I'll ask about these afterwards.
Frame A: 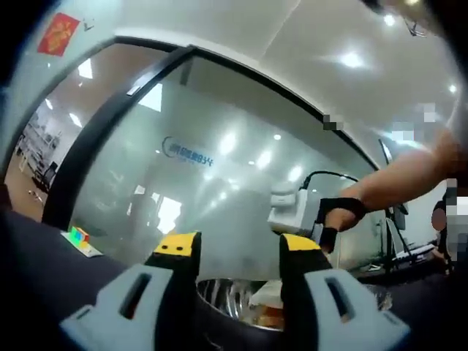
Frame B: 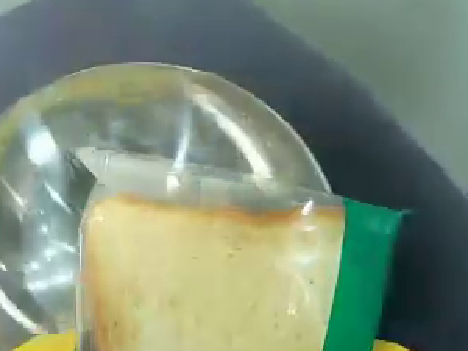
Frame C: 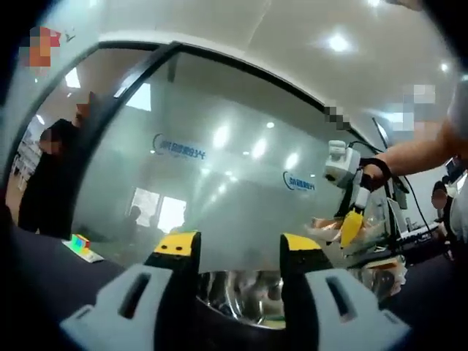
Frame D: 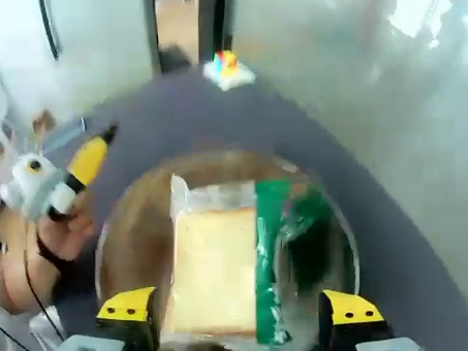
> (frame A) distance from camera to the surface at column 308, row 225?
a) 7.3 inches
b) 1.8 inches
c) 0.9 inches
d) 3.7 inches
a)
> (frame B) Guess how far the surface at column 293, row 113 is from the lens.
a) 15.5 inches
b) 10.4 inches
a)
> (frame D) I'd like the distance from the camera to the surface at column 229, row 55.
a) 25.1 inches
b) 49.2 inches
a)
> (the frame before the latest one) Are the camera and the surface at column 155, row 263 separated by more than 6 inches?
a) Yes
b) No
b)
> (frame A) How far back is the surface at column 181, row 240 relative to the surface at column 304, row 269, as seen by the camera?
1.1 inches
